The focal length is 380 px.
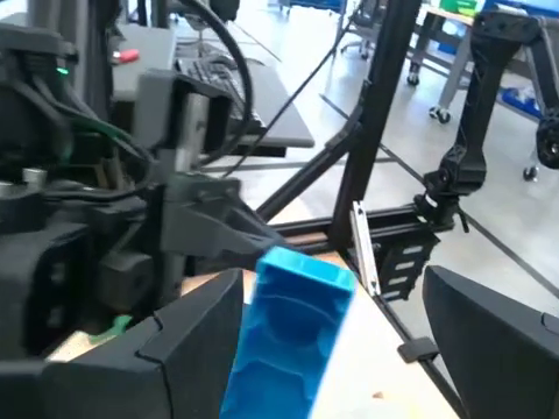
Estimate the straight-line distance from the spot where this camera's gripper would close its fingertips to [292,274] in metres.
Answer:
0.019

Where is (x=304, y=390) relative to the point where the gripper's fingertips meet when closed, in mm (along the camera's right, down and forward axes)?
(-6, 44, 23)

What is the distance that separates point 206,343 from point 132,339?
17 millimetres

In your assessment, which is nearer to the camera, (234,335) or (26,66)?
(234,335)

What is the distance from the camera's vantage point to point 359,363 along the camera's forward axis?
483 mm

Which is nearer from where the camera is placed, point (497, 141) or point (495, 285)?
point (495, 285)

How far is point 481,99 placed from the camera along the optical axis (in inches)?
24.89

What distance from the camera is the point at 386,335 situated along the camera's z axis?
0.527 meters

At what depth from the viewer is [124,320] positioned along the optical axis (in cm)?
19.0

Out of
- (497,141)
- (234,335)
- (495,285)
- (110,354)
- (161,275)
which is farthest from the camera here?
(497,141)

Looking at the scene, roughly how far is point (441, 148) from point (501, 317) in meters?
3.613

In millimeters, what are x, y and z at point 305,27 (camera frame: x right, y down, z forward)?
(372, -2565, 5307)

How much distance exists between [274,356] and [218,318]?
0.054 m

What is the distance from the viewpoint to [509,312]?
0.072 metres

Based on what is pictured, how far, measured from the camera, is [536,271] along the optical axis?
2105mm

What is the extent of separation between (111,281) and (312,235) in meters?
0.523

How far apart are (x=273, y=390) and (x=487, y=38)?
26.03 inches

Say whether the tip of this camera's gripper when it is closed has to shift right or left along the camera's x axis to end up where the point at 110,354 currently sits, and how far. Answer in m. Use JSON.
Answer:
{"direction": "left", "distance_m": 0.043}

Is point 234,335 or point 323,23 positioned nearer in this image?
point 234,335

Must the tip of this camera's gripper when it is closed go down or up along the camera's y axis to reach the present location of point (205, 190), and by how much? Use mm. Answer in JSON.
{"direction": "up", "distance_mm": 29}

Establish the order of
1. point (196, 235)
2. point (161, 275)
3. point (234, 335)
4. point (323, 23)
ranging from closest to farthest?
point (234, 335), point (196, 235), point (161, 275), point (323, 23)

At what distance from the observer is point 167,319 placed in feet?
0.243

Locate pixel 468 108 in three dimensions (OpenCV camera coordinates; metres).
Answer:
(0.336, -0.179, 0.653)

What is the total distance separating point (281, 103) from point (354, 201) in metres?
0.494

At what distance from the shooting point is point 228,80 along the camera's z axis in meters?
1.048

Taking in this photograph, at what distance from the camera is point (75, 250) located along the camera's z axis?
0.524 feet

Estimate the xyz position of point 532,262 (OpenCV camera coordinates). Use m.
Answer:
(1.521, 0.318, 2.179)
